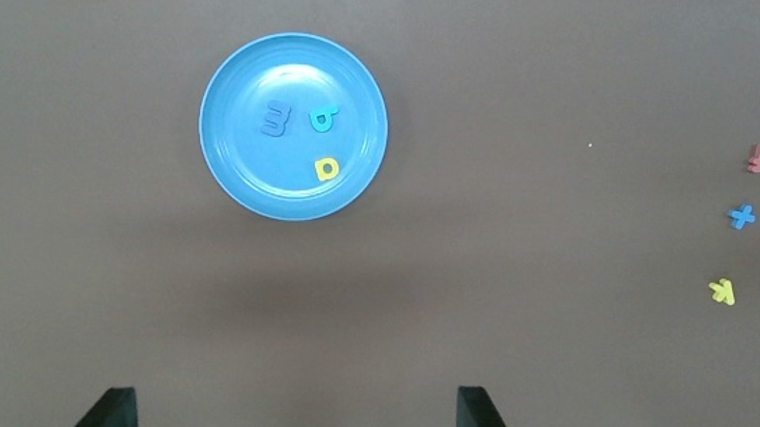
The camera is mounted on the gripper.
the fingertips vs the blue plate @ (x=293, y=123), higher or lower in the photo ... lower
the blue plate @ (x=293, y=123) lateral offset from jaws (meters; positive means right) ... -0.034
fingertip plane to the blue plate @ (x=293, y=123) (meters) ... 0.434
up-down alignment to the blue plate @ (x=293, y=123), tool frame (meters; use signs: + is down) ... -0.100
